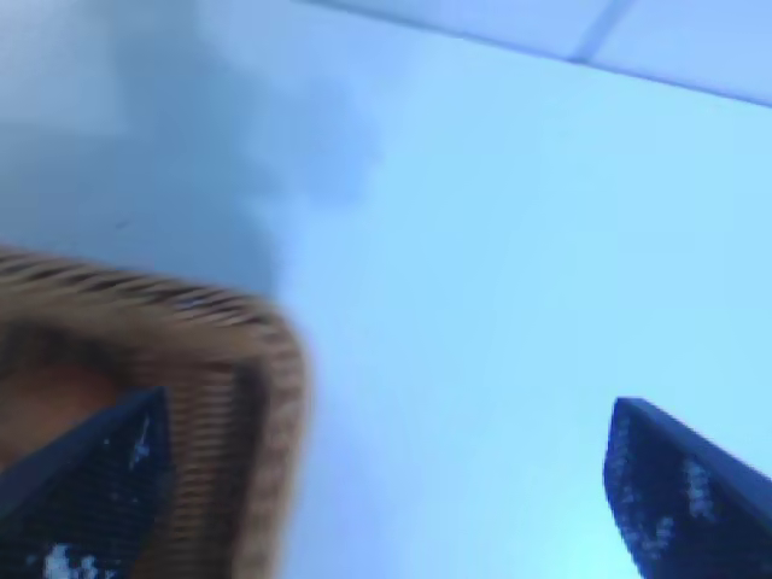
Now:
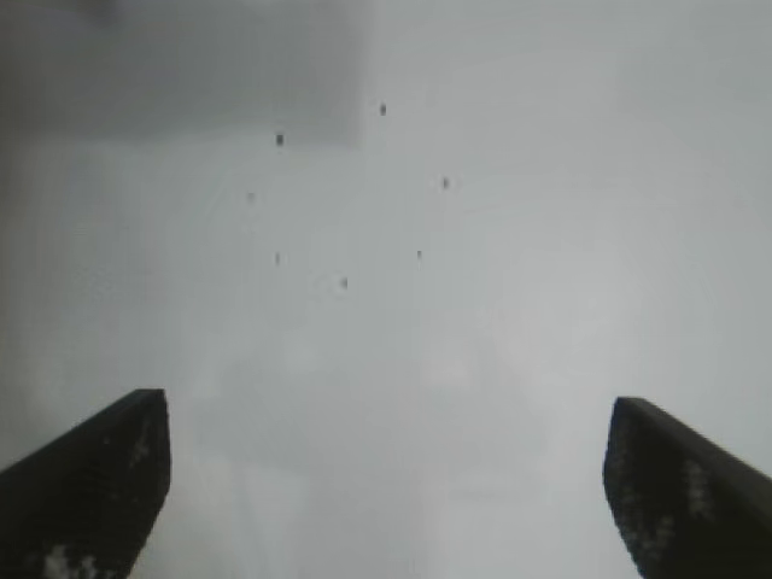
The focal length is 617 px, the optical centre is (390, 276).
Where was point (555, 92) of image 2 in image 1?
out of view
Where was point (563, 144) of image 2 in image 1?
out of view
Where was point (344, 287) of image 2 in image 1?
out of view
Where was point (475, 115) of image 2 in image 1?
out of view
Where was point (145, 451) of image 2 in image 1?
on the gripper
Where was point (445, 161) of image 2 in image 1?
out of view
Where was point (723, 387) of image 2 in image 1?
out of view
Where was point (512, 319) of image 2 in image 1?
out of view
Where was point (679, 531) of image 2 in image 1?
on the gripper
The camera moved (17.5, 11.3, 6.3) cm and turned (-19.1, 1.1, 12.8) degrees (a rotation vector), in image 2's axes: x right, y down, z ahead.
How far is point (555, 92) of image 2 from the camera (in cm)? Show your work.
In image 1: out of view, so can't triangulate
Estimated depth ≈ 28.1 cm
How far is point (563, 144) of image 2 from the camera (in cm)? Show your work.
In image 1: out of view, so can't triangulate
Estimated depth ≈ 28.6 cm
